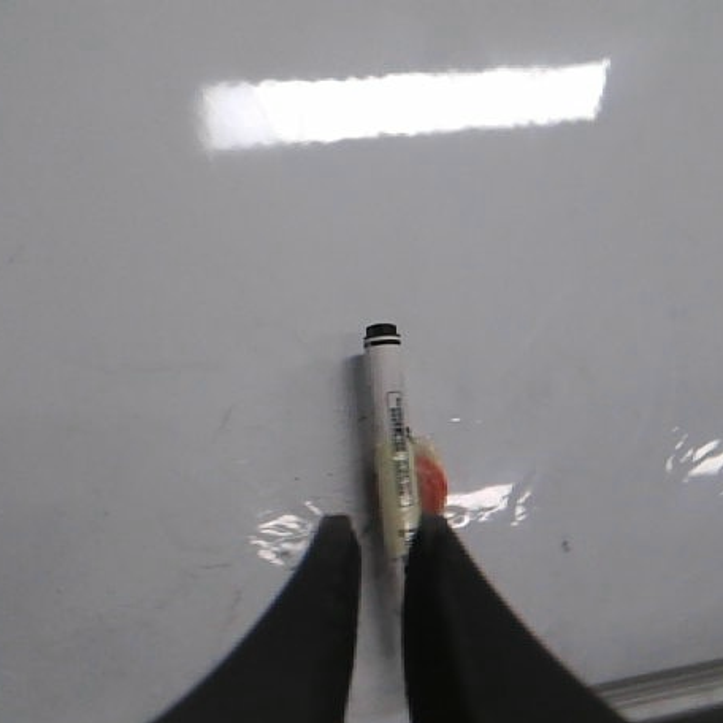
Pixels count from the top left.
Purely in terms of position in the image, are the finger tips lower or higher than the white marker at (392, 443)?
lower

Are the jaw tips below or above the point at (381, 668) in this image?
above

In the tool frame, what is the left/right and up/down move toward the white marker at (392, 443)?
right by 0.6 centimeters, down by 6.8 centimeters

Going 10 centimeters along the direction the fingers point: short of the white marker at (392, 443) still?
yep

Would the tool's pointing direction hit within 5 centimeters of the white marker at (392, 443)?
nope

